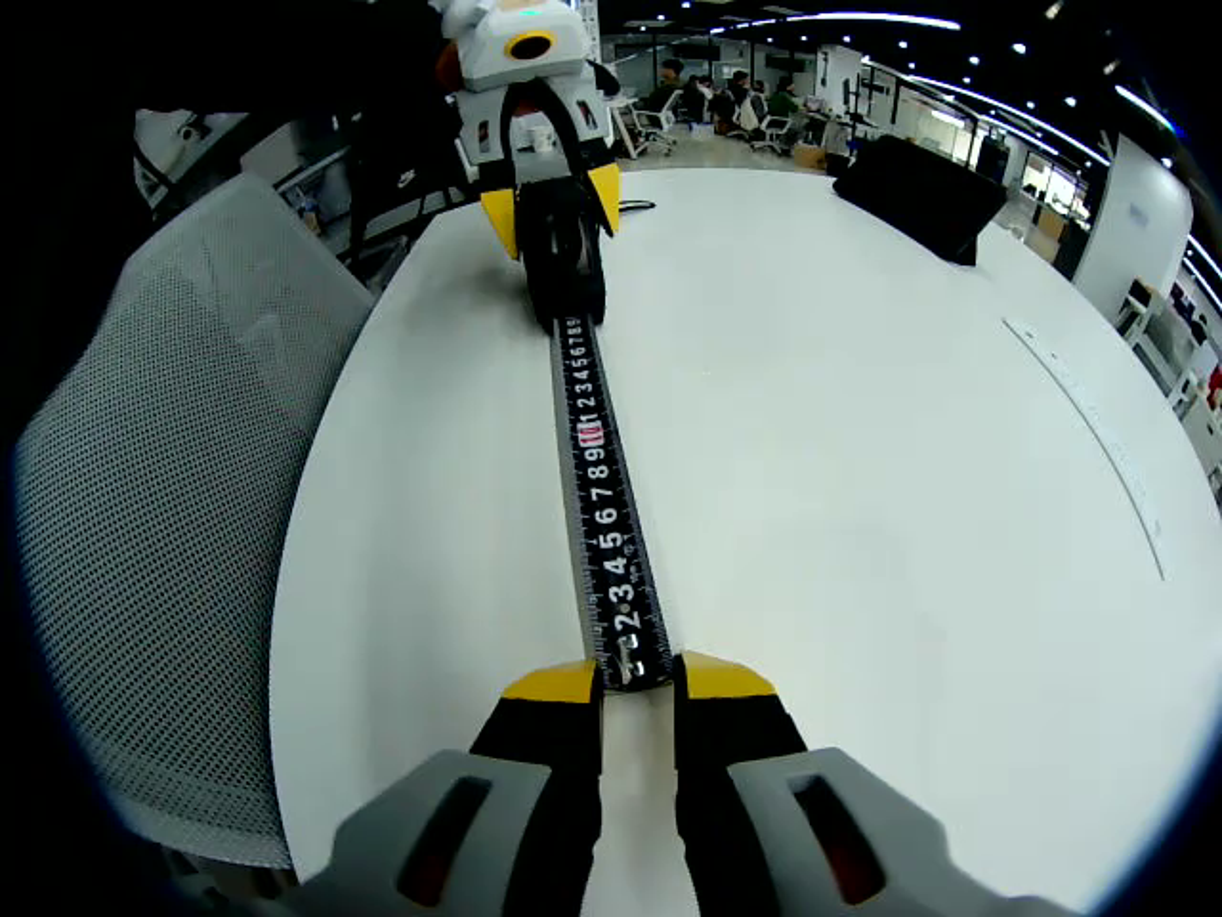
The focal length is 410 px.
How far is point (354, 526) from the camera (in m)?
0.164
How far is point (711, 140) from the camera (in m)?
3.980
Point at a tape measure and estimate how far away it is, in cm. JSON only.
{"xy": [617, 593], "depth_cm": 13.0}
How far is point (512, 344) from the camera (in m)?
0.233
